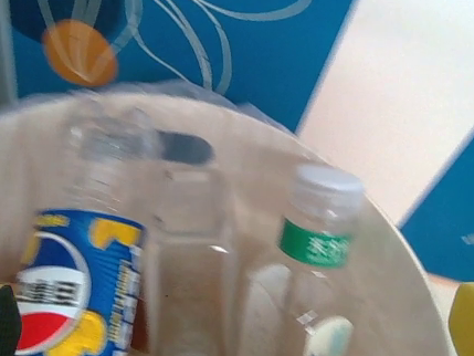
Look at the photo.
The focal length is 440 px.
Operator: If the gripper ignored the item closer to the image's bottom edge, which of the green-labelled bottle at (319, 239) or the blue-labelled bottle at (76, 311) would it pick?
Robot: The green-labelled bottle.
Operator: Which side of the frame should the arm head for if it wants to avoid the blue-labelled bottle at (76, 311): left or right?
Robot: Right.
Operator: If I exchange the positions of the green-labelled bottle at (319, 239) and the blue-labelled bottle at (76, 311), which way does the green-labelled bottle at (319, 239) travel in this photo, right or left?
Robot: Left.
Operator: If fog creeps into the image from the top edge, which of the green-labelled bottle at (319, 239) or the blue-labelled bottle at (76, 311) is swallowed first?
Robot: The green-labelled bottle.
